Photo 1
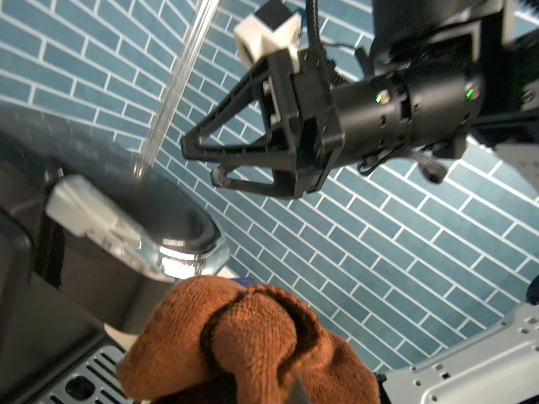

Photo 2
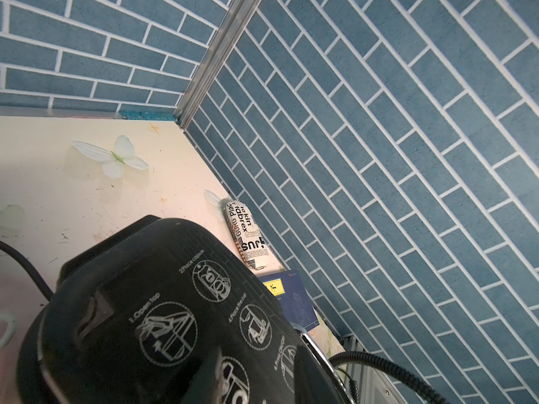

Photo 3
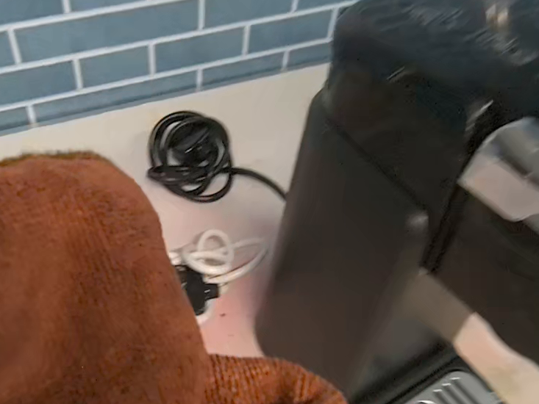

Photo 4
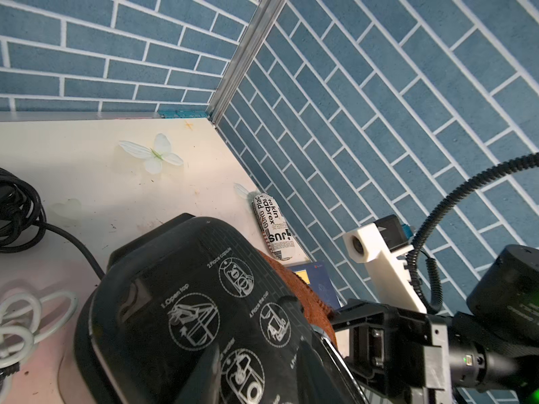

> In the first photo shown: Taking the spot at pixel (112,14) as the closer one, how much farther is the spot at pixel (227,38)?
0.152 m
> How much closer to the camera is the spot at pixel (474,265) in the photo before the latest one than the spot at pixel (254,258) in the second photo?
0.258 m
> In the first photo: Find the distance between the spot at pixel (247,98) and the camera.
0.141 m
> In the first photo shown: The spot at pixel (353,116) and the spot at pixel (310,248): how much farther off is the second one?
0.454 m
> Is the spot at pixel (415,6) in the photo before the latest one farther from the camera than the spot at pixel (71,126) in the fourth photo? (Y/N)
N
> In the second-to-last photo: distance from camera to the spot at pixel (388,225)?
0.243 m
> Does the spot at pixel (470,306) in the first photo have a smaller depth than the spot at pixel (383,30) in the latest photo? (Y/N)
N
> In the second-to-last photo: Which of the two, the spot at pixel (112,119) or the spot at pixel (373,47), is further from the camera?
the spot at pixel (112,119)
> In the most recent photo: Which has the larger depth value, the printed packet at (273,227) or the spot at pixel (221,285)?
the printed packet at (273,227)
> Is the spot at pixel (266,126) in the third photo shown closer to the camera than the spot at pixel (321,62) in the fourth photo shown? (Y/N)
N
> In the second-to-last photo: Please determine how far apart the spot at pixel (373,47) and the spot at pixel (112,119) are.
0.408 m
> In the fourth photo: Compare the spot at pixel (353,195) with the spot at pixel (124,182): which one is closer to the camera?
the spot at pixel (124,182)
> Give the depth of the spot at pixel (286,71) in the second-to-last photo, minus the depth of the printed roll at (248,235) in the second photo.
0.247 m
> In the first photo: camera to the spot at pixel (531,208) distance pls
0.476 m
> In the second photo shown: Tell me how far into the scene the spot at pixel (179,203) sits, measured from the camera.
0.449 m
